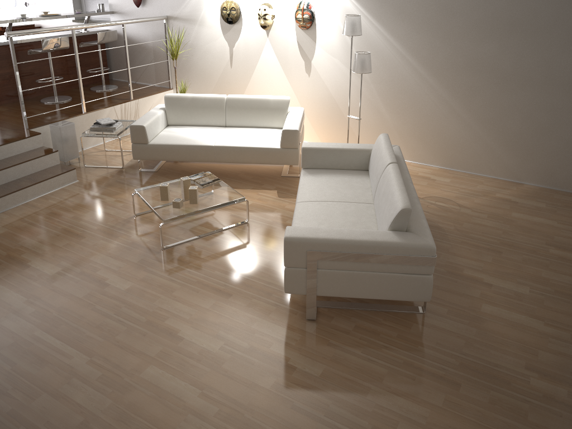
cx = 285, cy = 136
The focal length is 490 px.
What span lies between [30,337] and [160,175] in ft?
8.16

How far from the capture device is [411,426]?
2.36 meters

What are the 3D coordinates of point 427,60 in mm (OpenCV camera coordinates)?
(1505, -813, 5219)

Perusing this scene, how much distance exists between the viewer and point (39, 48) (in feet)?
22.0

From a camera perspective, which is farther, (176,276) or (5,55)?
(5,55)

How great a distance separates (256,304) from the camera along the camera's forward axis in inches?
127

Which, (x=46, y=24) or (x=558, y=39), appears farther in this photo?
(x=46, y=24)

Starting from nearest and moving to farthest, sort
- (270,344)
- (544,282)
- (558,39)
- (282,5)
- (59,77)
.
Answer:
(270,344)
(544,282)
(558,39)
(282,5)
(59,77)

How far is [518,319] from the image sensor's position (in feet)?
10.1

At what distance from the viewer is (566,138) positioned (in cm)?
475

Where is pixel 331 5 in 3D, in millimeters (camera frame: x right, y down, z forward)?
(521, -1493, 5601)

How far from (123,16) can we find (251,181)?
3810 millimetres

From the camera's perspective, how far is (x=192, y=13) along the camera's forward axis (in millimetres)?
6654

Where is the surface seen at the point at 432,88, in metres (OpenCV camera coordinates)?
(1.58, -0.51, 5.28)

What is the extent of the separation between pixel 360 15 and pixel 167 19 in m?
3.17

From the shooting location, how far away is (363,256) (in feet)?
9.47

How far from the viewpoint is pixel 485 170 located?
523cm

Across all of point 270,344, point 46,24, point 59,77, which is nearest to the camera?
point 270,344

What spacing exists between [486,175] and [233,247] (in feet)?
9.62

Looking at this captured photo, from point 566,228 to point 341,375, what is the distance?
8.67 ft

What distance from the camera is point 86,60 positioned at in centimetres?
736

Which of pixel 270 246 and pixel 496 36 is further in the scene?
pixel 496 36

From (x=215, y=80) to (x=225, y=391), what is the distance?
4.76 meters
